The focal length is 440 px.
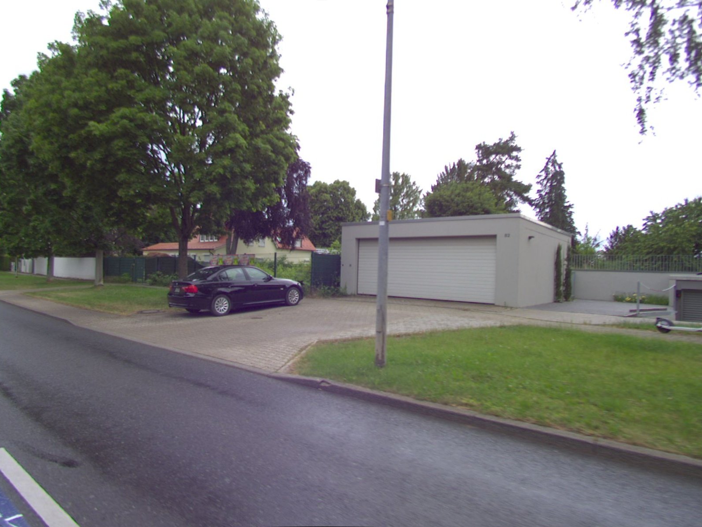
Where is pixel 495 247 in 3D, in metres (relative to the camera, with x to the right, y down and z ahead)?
(5.00, -0.53, 15.61)

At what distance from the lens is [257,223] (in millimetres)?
44941

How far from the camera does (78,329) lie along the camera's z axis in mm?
11273

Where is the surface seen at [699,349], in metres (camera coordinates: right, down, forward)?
(4.98, 1.20, 6.59)

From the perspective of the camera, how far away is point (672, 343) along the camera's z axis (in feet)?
22.7

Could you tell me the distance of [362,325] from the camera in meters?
11.0

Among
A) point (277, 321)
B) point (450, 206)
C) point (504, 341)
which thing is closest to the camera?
point (504, 341)

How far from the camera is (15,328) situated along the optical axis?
11342 millimetres

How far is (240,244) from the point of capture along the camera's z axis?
51.6 metres

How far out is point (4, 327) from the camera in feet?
37.9

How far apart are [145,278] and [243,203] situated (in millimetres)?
18575

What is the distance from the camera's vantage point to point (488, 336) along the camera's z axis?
8405 mm

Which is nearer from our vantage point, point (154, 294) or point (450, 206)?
point (154, 294)

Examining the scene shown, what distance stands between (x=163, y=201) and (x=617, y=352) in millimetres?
12251

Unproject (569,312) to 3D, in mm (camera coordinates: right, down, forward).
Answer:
(7248, 1580, 15037)

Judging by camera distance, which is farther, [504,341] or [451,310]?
[451,310]

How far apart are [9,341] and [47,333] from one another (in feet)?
5.15

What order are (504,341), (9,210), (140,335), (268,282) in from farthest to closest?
1. (9,210)
2. (268,282)
3. (140,335)
4. (504,341)

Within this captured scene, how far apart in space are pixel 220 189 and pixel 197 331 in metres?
4.98

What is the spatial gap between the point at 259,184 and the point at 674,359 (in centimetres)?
1277

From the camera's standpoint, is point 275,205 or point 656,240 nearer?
point 275,205

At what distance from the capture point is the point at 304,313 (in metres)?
13.2

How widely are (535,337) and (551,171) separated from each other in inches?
2000
